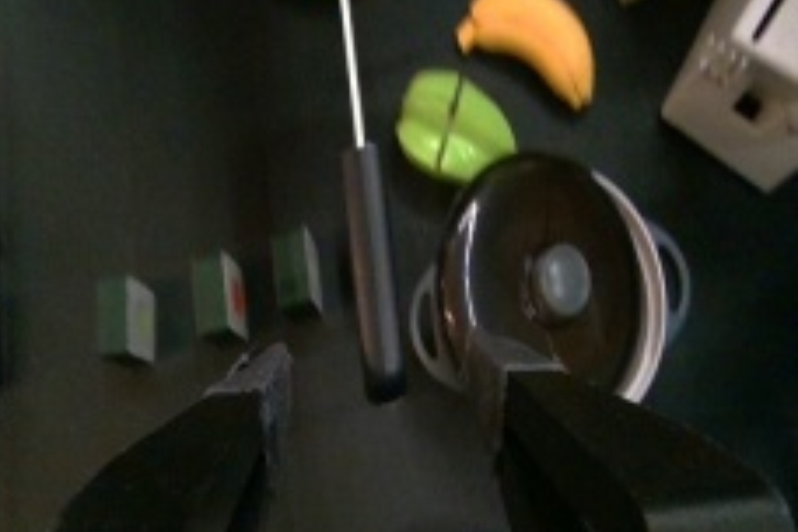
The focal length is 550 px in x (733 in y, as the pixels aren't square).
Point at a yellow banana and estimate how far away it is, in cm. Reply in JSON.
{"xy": [526, 19], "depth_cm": 36.6}
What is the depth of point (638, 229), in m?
0.29
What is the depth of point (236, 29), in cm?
41.5
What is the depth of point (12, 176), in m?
0.42
